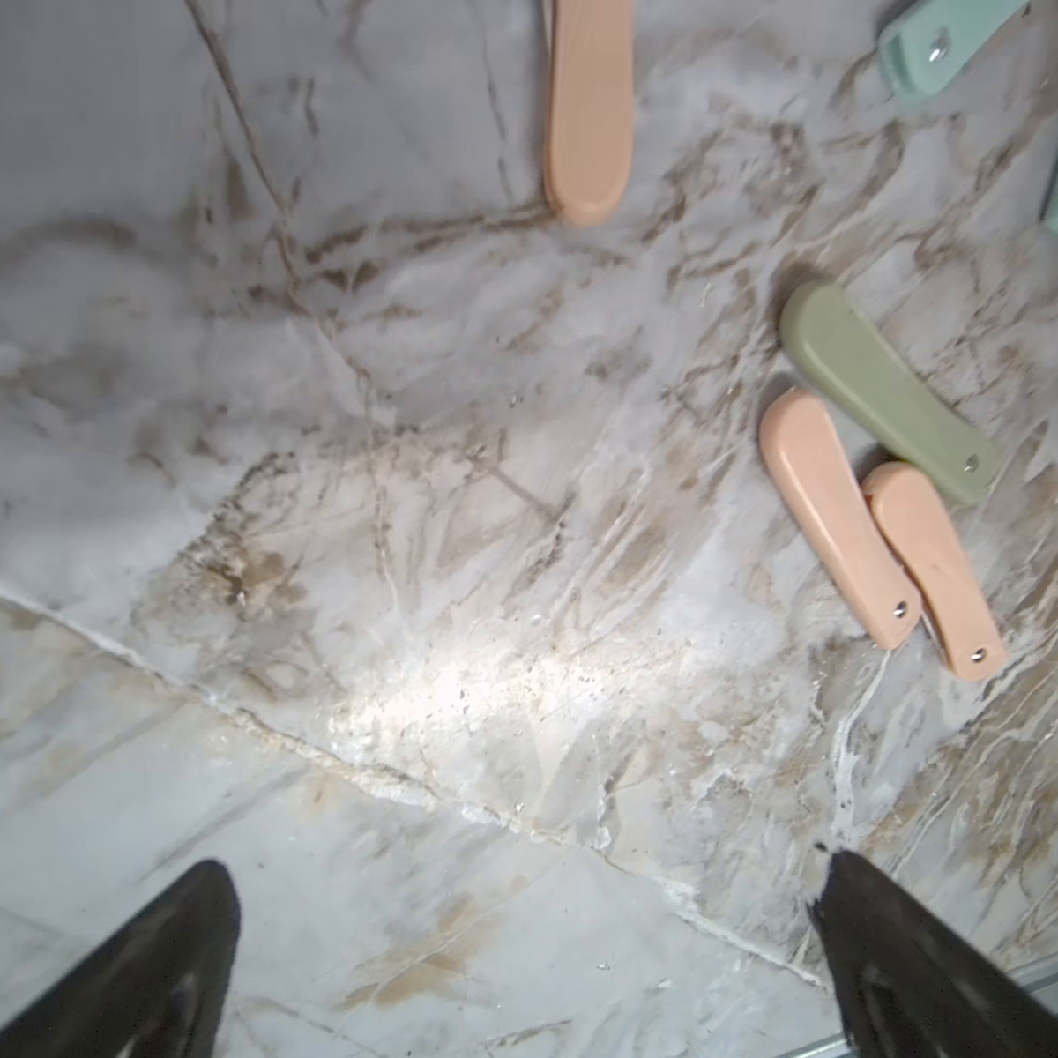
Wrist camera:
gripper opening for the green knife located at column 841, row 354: 0.8 inches
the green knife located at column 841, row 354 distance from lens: 7.0 inches
